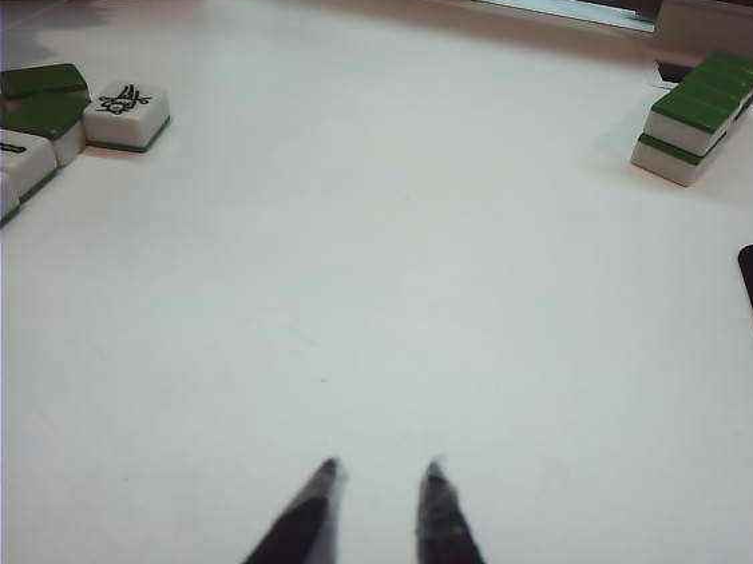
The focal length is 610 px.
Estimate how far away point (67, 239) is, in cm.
29.0
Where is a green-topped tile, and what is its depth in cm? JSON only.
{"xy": [678, 106], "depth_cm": 41.1}
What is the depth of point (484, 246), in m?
0.332
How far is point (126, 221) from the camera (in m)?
0.306
